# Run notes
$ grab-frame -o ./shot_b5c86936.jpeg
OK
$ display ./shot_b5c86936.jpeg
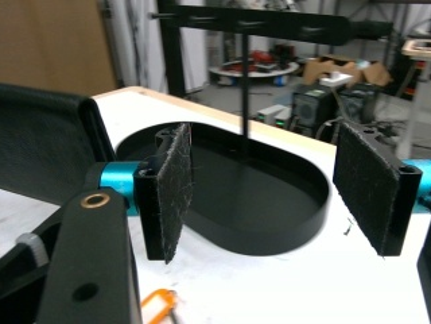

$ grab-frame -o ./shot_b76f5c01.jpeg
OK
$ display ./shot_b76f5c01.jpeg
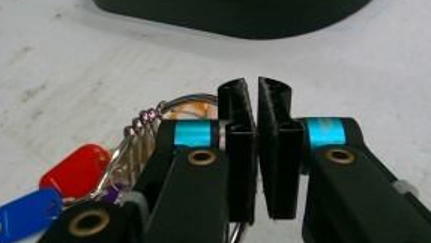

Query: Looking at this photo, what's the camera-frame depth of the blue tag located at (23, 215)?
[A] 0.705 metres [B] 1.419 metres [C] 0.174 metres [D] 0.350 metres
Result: [C]
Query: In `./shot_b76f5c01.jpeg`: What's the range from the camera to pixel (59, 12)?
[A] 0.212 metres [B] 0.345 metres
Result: [B]
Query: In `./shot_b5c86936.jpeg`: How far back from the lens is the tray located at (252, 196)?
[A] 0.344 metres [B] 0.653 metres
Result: [A]
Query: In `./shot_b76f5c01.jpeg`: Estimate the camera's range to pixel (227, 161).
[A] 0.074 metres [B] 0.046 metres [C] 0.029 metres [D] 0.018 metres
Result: [A]
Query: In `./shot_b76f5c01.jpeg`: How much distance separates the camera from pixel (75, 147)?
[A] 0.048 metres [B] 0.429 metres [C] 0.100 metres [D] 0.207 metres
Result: [D]
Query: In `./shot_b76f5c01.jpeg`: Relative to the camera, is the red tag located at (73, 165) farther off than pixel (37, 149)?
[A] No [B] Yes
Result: [A]
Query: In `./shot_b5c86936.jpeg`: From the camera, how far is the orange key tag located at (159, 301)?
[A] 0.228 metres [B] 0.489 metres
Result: [A]
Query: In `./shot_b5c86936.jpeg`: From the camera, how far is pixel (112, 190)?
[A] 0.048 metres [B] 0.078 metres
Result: [B]
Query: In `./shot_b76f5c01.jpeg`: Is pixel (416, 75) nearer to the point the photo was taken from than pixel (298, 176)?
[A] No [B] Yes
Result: [A]
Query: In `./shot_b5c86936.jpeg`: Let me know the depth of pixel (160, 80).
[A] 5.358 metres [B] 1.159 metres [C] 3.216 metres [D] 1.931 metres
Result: [D]
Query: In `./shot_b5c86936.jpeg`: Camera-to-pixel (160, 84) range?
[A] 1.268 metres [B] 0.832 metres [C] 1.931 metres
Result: [C]
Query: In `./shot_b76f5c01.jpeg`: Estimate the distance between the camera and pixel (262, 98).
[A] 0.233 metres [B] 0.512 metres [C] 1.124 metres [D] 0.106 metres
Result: [D]
